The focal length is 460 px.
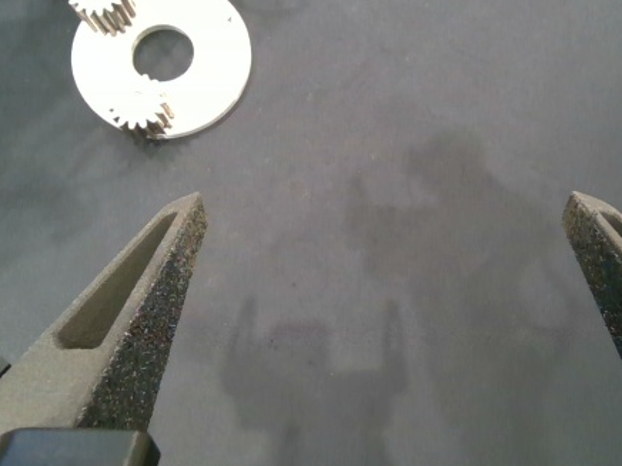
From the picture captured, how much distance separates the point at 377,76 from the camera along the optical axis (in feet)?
1.251

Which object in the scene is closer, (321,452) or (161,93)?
(321,452)

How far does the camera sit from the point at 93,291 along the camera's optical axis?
9.2 centimetres

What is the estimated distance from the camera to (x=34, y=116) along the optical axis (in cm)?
37.2

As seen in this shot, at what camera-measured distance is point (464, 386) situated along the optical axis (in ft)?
1.122

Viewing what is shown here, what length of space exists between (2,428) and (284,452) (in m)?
0.296

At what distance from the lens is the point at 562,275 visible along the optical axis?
35.6 cm

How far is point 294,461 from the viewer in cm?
33.3

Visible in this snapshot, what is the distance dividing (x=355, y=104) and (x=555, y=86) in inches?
6.88

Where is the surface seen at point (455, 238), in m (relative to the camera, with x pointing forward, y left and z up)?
(0.360, -0.115, -0.005)

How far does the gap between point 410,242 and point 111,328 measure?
297mm

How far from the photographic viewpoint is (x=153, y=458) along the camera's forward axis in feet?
0.225

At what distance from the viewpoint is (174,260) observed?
0.106 metres

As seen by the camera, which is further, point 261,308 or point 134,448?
point 261,308

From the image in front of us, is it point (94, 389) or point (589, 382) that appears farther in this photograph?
point (589, 382)

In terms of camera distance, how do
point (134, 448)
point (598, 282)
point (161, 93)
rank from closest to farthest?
point (134, 448)
point (598, 282)
point (161, 93)

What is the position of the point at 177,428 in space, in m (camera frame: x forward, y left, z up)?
(0.336, 0.094, -0.139)

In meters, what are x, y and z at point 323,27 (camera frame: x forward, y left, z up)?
(0.388, -0.011, 0.173)

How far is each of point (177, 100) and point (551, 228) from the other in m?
0.315

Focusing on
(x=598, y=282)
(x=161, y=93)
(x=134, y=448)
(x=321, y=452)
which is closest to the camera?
(x=134, y=448)

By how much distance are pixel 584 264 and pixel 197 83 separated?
1.074 feet

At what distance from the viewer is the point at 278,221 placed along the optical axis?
36.1cm

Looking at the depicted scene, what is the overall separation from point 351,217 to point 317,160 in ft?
0.175
